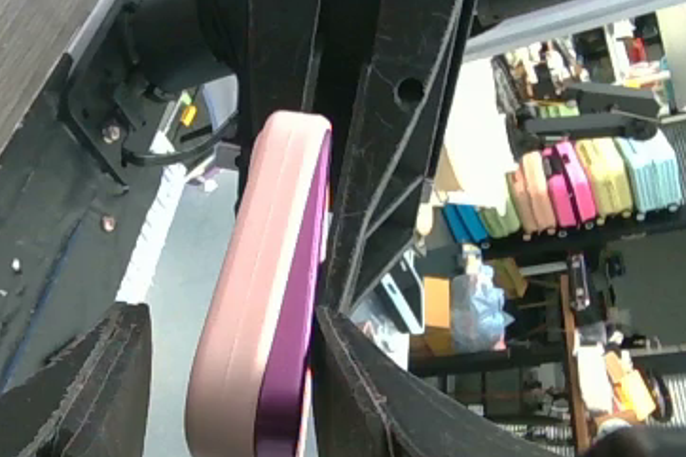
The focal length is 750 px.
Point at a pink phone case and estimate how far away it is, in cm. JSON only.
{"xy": [249, 389], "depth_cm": 11.9}
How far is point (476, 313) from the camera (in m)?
3.113
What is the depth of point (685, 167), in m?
4.259
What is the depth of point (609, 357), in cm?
274.0
